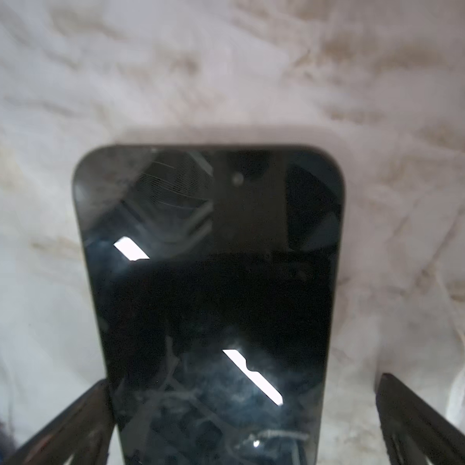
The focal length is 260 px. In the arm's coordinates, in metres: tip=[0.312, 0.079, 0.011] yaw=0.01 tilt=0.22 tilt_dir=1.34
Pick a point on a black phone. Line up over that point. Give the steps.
Black phone: pixel (236, 407)
Where the gripper would land: (246, 389)
Gap right in the image ~ -0.003 m
Gap up in the image ~ -0.001 m
Image right, in the arm's axes = (cos(yaw), sin(yaw)) = (cos(0.01), sin(0.01)) = (1.000, 0.010)
Image up, in the arm's axes = (-sin(yaw), cos(yaw)) = (-0.010, 1.000)
Move = gap right * image right + gap up * image up = -0.003 * (1.000, 0.010) + (-0.001) * (-0.010, 1.000) = (-0.003, -0.001) m
Target = tip + move = (0.312, 0.079) + (-0.003, -0.001) = (0.309, 0.078) m
Distance to move = sqrt((-0.003)**2 + (-0.001)**2) = 0.003 m
Lined up before the move (within 0.02 m)? 0.003 < 0.02, so yes
